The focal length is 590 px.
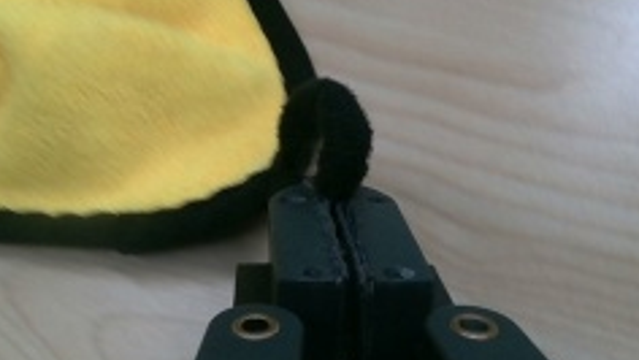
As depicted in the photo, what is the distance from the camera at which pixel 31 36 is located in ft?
0.566

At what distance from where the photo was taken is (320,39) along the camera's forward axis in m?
0.194

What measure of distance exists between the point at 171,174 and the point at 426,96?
0.077 m

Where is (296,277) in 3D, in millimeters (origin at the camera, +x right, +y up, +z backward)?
(-3, -13, -76)

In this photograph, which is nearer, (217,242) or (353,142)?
(353,142)

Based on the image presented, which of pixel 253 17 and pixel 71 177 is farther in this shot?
pixel 253 17

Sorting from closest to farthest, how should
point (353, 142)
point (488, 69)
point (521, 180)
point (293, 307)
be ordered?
point (293, 307) → point (353, 142) → point (521, 180) → point (488, 69)

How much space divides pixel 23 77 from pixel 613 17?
0.598 ft

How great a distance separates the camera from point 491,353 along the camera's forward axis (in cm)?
6.7

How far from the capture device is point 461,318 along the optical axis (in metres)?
0.074

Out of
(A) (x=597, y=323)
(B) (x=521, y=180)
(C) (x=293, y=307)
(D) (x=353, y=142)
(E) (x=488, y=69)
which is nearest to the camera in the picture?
(C) (x=293, y=307)

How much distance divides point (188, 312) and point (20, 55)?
0.097 metres

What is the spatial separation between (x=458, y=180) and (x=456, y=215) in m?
0.011

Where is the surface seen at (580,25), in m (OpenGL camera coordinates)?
(0.082, 0.048, -0.192)

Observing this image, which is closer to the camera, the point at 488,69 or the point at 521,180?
the point at 521,180

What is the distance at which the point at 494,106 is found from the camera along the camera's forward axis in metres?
0.171

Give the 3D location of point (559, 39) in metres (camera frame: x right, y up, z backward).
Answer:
(0.074, 0.043, -0.188)

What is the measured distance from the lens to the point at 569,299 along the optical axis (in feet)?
0.438

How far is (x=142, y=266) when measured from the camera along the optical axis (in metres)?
0.142

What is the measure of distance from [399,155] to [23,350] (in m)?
0.105

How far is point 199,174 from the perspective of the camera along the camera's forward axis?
157mm

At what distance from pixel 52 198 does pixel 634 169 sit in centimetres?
15.4

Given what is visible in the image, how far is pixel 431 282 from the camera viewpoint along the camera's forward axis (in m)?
0.075
